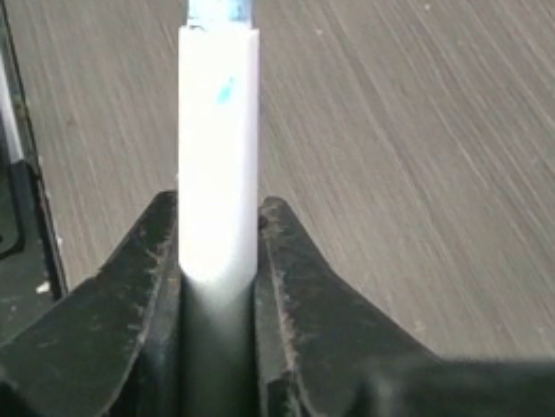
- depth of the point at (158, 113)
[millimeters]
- I'd estimate 630 millimeters.
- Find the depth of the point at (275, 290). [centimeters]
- Close to 10.3 centimeters.
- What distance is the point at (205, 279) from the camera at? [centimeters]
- 10.9 centimeters from the camera.
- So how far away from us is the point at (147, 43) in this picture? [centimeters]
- I'd estimate 65.7 centimeters.
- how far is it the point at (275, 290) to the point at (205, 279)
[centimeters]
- Estimated: 1.0 centimeters.
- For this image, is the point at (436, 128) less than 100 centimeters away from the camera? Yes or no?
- Yes
